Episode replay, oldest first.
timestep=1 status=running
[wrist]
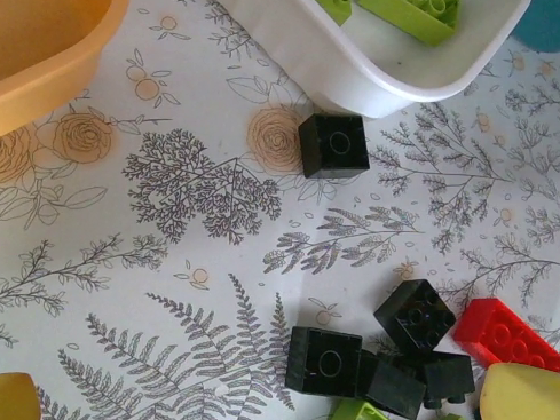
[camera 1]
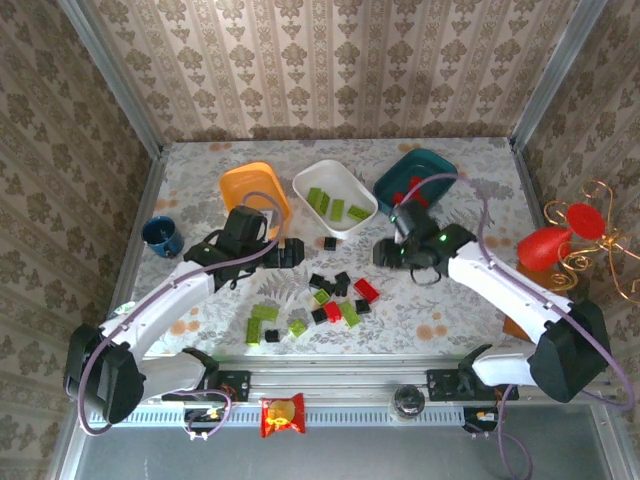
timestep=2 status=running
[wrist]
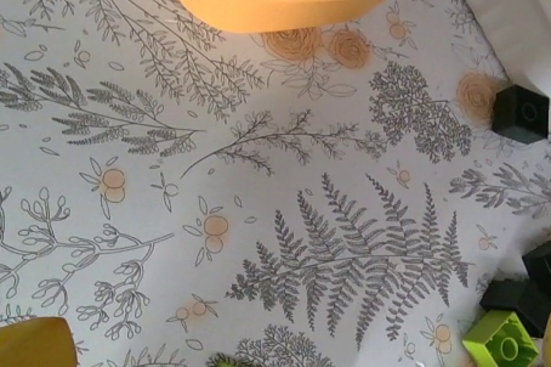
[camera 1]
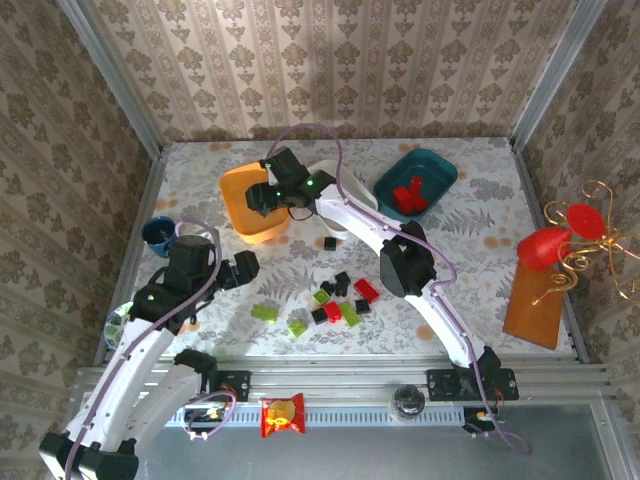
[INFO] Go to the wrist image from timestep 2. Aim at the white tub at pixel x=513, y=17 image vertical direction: up
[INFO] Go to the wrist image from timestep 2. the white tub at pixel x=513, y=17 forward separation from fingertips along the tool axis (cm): 26.2
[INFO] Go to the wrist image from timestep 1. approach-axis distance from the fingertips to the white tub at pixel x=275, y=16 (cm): 17.9
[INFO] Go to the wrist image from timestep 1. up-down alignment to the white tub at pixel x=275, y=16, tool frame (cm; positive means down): -7.0
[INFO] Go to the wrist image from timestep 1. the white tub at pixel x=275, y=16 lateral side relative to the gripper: right
